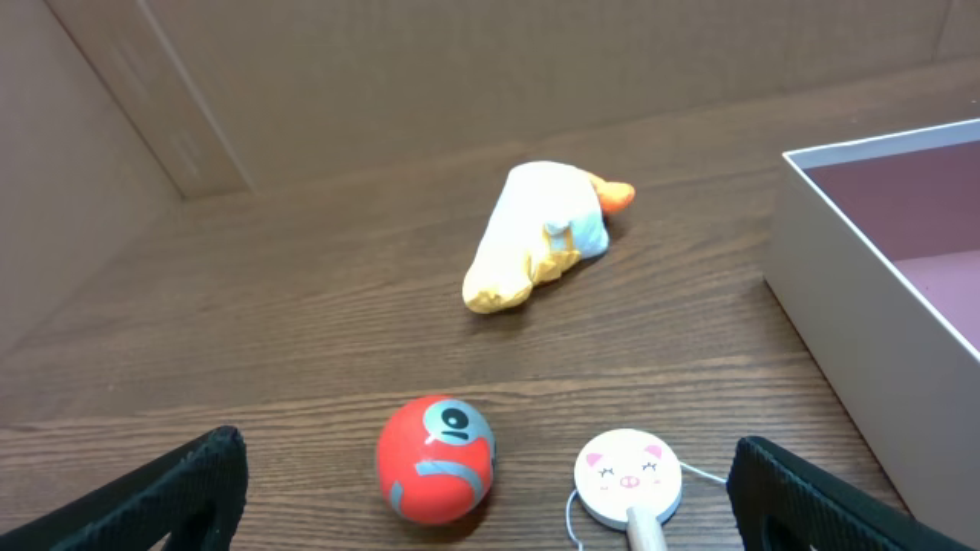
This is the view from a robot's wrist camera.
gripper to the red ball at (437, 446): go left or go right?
left
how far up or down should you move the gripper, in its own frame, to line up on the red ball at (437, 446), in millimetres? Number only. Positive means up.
-92
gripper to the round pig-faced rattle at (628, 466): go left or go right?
right
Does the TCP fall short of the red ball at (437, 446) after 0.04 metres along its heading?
Yes.
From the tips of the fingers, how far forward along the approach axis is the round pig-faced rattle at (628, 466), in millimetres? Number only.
105
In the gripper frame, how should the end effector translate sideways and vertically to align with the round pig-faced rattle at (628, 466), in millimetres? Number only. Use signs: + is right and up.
67, -115
